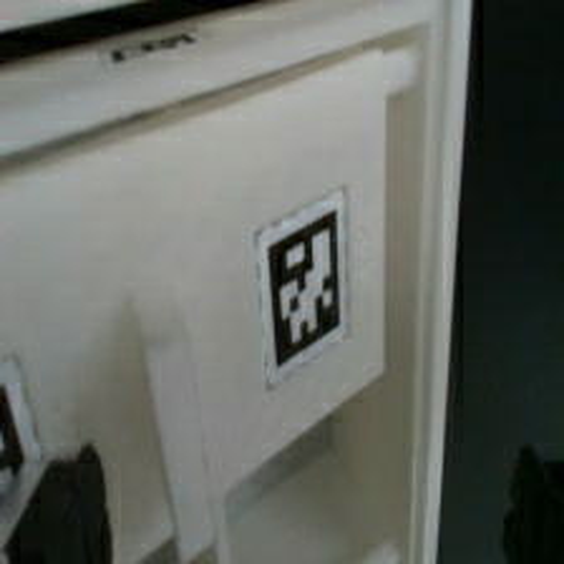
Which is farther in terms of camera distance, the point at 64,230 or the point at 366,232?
the point at 366,232

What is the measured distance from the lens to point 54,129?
7.0 centimetres

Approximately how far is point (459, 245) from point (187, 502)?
0.550 ft

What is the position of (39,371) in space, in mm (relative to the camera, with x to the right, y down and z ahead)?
(-47, 10, 75)

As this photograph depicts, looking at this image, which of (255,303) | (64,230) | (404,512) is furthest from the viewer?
(404,512)

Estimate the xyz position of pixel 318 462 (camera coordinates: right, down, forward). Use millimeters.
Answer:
(15, 47, 182)

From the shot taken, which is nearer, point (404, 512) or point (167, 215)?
point (167, 215)

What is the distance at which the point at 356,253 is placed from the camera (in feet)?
0.34

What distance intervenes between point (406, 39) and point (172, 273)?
0.232 ft

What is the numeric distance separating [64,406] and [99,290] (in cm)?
1.5

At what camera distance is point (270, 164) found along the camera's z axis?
0.09 meters

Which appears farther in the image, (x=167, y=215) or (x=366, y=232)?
(x=366, y=232)

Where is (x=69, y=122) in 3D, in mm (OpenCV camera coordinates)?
(-38, -15, 70)

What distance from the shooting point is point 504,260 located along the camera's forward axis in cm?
22.1

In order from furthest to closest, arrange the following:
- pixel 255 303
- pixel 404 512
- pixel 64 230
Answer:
pixel 404 512, pixel 255 303, pixel 64 230

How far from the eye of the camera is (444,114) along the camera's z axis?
11.0 centimetres

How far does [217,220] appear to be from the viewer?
86 mm

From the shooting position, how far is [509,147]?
0.20m

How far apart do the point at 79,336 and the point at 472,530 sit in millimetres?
265

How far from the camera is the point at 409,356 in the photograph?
0.439 ft

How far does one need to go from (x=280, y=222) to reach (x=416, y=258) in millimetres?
53

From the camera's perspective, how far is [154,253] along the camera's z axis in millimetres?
81
